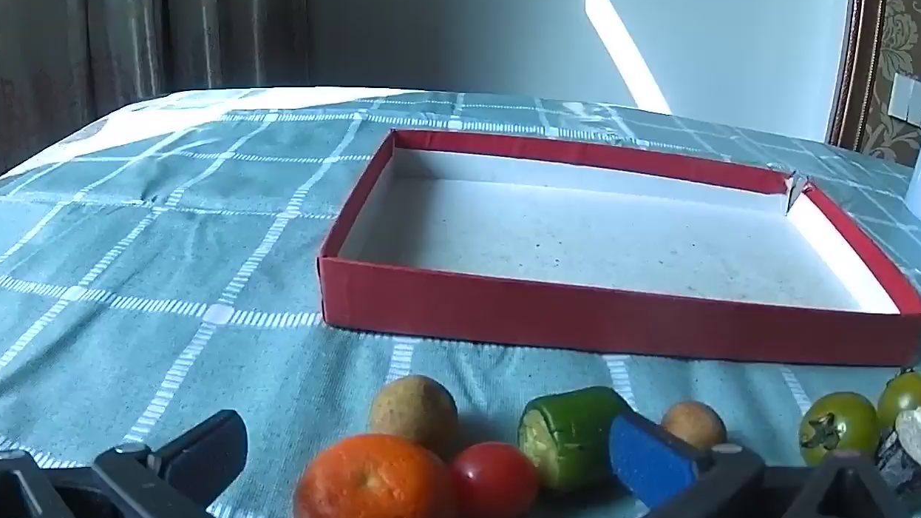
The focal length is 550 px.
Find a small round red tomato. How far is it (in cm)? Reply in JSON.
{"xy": [496, 482], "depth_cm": 14.7}
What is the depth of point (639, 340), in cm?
21.9
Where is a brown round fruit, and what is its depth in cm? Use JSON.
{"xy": [414, 408], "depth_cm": 16.7}
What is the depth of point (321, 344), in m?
0.226
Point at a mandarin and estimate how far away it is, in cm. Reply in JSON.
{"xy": [372, 499], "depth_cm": 12.9}
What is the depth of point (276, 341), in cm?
22.6
